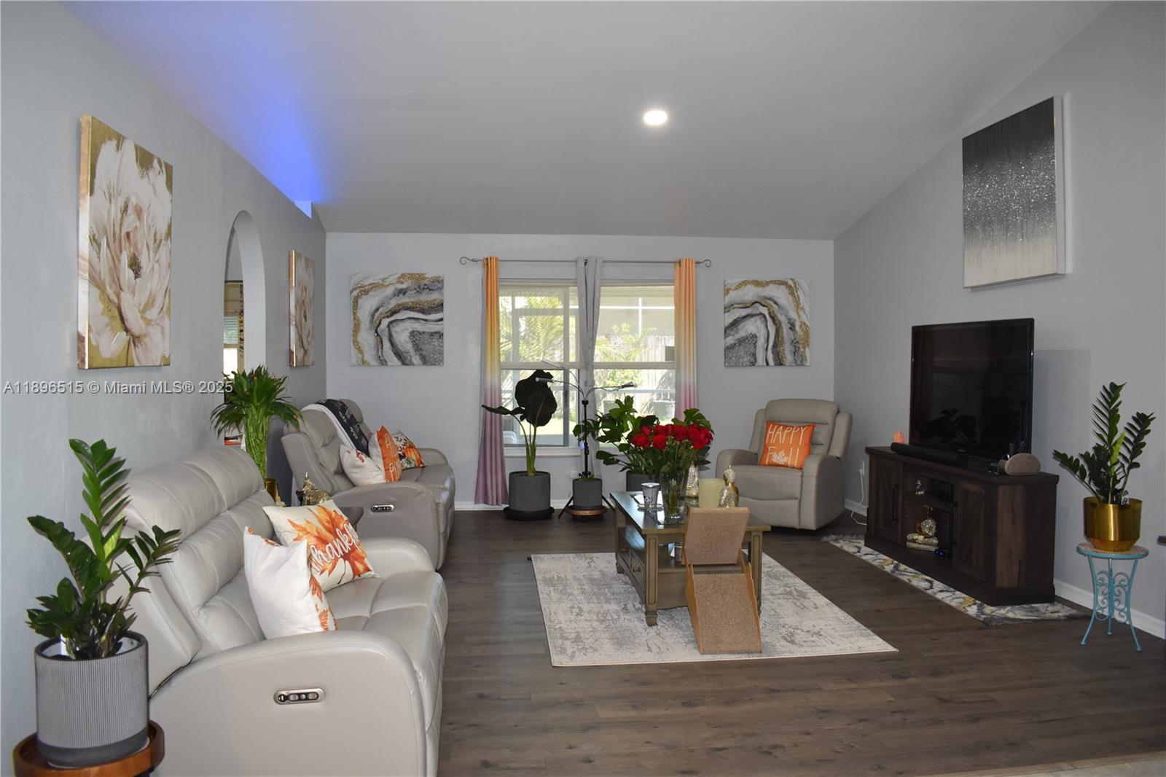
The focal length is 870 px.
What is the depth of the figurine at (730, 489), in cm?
503.2
